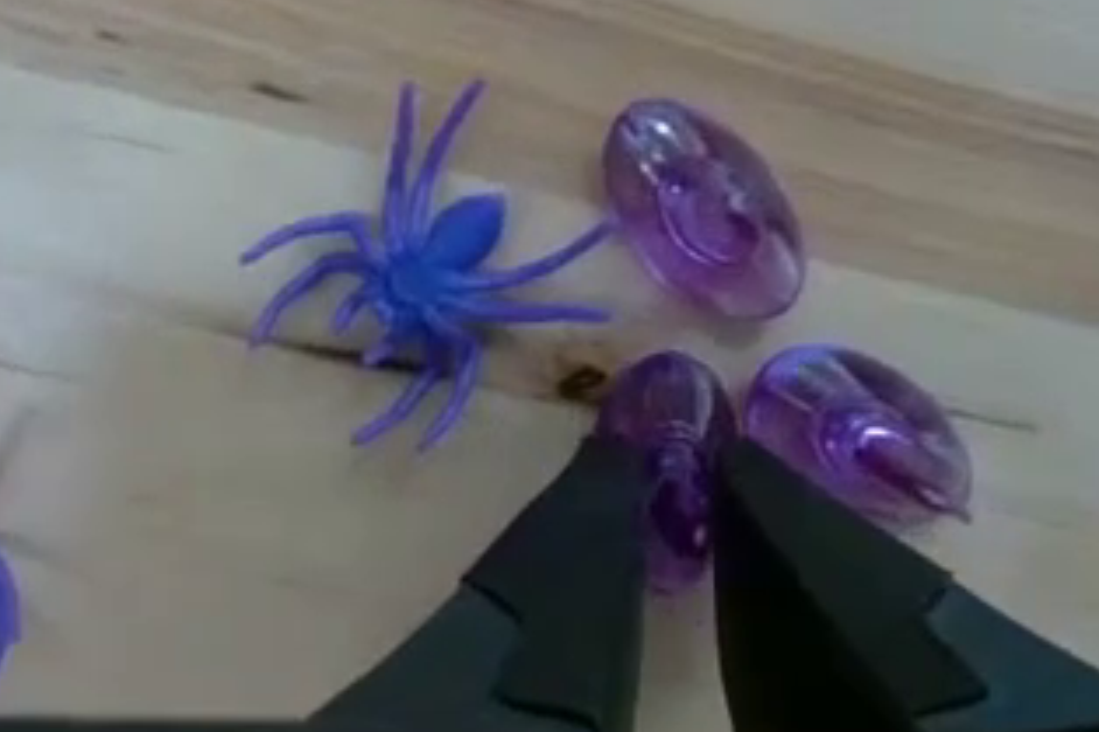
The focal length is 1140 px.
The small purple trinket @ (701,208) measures 0.014m across.
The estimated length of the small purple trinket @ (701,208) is 0.024m.
